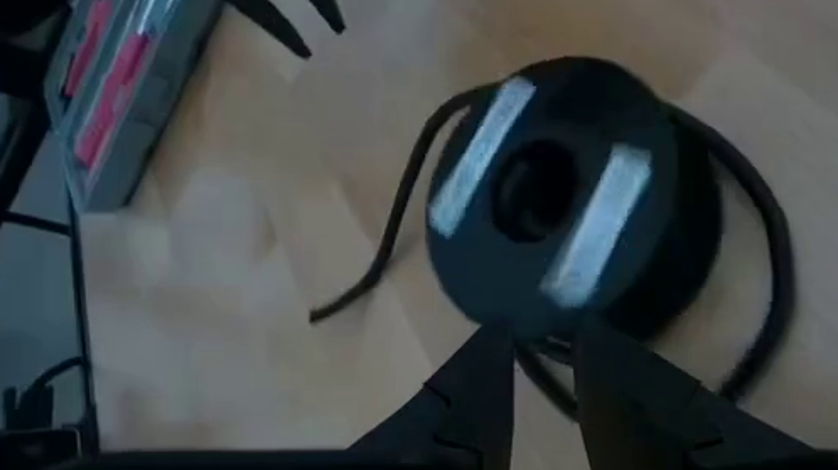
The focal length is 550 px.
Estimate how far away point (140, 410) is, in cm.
30.6
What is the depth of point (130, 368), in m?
0.327
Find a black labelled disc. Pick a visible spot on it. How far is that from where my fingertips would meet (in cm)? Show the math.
Where the fingertips would meet: pixel (550, 337), depth ≈ 10.9 cm
Black labelled disc: pixel (590, 113), depth ≈ 12.4 cm
Ahead = object depth - fingertip depth = 12.4 - 10.9 = 1.5 cm
Right of the fingertips ≈ 1.1 cm
Down from the fingertips ≈ -4.8 cm
Total distance = √(ahead² + right² + down²) = √(1.5² + 1.1² + (-4.8)²) = 5.1 cm
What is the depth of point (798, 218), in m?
0.124
